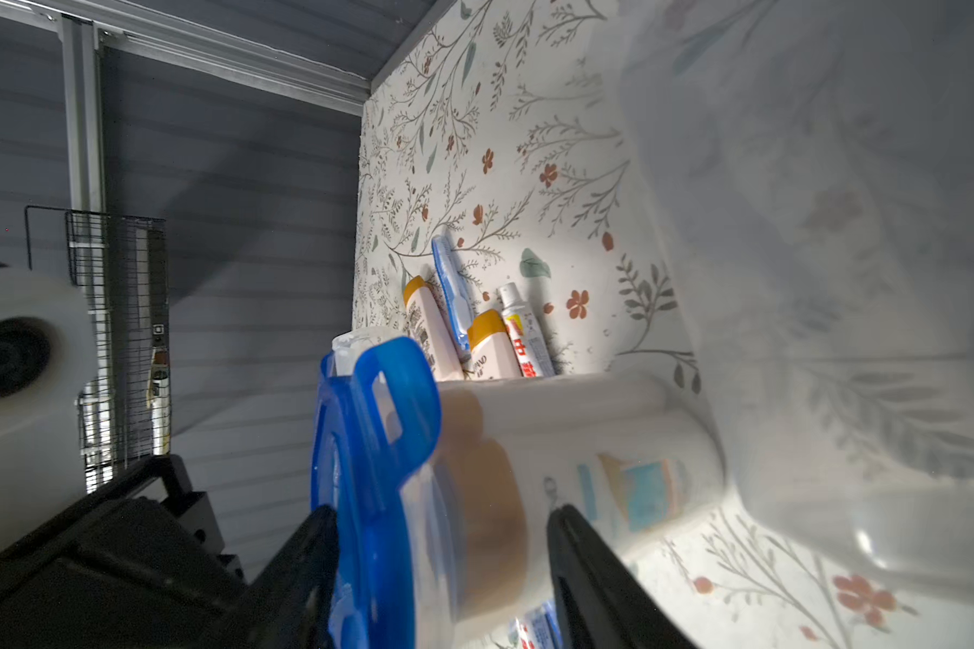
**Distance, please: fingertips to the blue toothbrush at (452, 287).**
23.6 cm

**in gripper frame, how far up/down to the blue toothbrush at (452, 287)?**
down: 3.2 cm

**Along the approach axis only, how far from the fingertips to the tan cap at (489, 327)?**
16.3 cm

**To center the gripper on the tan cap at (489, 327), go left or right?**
right

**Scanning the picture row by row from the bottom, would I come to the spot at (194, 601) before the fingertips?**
yes

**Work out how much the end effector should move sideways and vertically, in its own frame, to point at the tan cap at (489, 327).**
right: 2.7 cm / down: 3.1 cm

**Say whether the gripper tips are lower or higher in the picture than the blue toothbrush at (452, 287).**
lower

